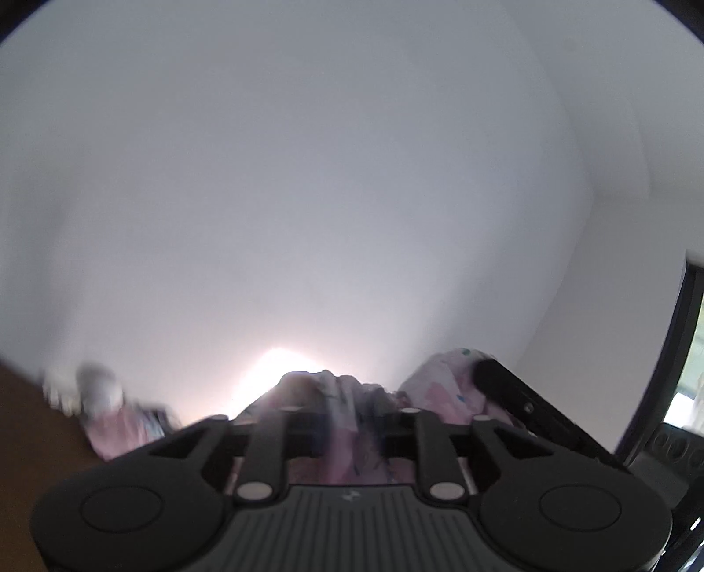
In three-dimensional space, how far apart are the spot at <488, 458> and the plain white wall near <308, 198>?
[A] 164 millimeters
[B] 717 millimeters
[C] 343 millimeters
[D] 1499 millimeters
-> [B]
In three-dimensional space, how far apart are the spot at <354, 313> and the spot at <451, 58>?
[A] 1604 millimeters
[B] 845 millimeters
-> [B]
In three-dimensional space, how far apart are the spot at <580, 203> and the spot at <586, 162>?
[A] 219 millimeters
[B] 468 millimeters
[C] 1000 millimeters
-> [A]
